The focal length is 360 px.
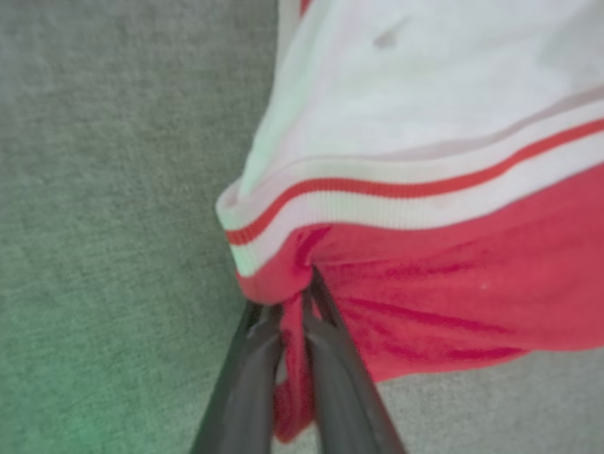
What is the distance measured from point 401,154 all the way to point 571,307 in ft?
0.287

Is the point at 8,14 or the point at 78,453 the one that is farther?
the point at 78,453

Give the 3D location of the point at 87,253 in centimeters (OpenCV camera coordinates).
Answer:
(-5.0, 0.6, 8.1)

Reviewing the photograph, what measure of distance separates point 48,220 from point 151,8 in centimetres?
5.2

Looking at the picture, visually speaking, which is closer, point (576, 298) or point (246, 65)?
point (246, 65)

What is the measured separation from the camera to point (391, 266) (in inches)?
4.22

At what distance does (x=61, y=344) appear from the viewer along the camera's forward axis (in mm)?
85

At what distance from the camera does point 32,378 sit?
8.5cm

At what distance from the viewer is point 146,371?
0.302ft

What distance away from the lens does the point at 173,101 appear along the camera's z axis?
0.258 feet

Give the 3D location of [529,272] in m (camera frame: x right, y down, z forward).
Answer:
(0.074, 0.015, 0.118)

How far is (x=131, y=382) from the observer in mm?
92

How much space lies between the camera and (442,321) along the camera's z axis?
115mm

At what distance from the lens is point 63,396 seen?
0.088 metres

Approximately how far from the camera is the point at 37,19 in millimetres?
69

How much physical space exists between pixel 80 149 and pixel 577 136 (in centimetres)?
14.0

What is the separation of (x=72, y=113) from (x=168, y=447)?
0.298 ft

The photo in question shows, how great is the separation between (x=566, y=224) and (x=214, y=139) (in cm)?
11.5

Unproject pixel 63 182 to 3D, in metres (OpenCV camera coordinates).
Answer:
(-0.053, -0.010, 0.077)

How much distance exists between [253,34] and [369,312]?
81mm
